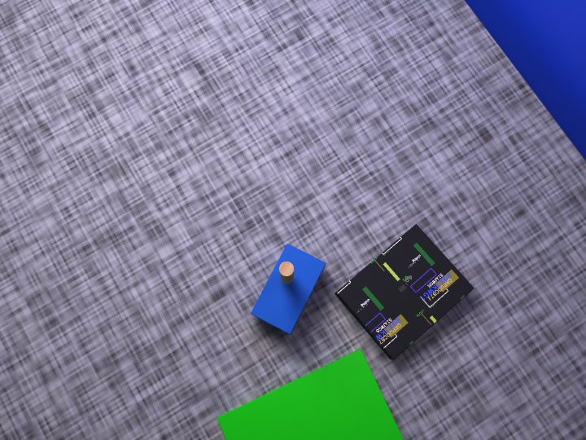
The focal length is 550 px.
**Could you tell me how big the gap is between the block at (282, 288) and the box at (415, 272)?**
Roughly 0.021 metres

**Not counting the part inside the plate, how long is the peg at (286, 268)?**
Roughly 0.069 metres

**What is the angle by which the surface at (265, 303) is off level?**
Roughly 0°

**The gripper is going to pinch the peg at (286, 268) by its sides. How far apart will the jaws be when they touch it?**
Roughly 0.012 metres

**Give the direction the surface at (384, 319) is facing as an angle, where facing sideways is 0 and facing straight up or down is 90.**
Roughly 90°

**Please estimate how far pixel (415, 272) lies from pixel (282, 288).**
Roughly 0.131 metres

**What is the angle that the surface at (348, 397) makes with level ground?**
Roughly 0°

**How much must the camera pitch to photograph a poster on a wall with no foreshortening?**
Roughly 78°

